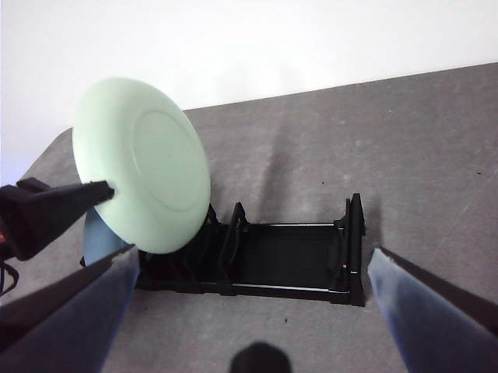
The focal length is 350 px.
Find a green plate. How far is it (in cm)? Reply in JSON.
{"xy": [135, 141], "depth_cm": 35.8}
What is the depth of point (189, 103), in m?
0.897
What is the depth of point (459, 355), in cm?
8.5
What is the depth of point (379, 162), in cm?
58.5
